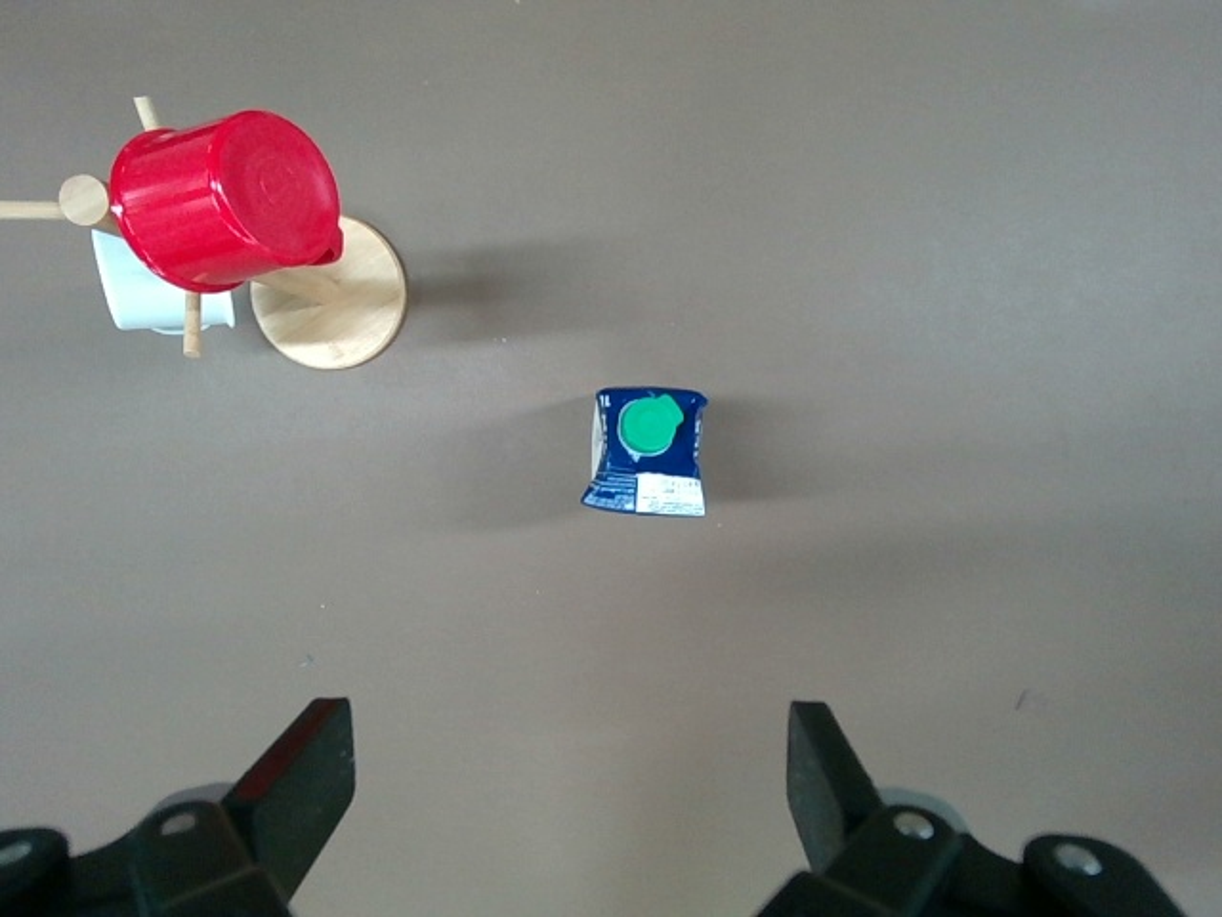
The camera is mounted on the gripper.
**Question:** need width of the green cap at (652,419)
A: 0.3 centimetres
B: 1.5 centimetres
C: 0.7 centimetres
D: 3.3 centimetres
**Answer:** D

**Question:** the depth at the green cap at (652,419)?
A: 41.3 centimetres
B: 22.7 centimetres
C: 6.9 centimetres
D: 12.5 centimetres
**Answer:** A

